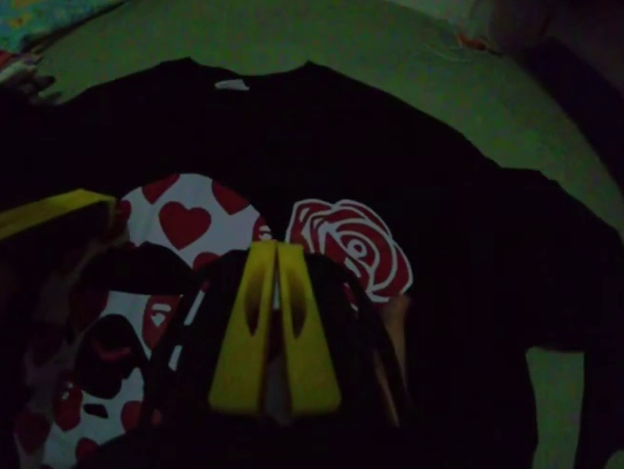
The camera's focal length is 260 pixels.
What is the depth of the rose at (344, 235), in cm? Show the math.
Actual size ≈ 13.5 cm
Opposite edges: (297, 202), (412, 283)
Apparent size = √((412 - 297)² + (283 - 202)²) = 141 px
Depth = focal length · actual size / apparent size = 260 · 13.5 / 141 = 24.9 cm
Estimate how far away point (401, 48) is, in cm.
51.8
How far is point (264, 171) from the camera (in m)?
0.275
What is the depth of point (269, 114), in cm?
31.1
